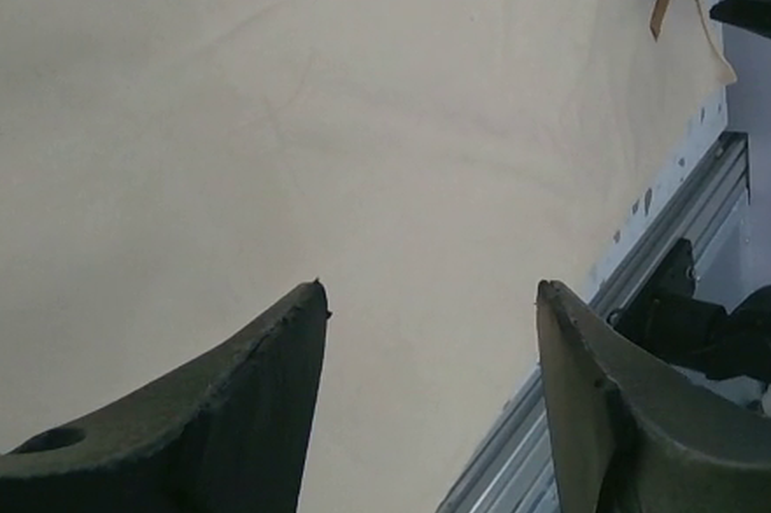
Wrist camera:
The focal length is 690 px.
the beige cloth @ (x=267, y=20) lateral offset from jaws ... 3.0 inches to the left
gripper approach offset of the beige cloth ... 6.2 inches
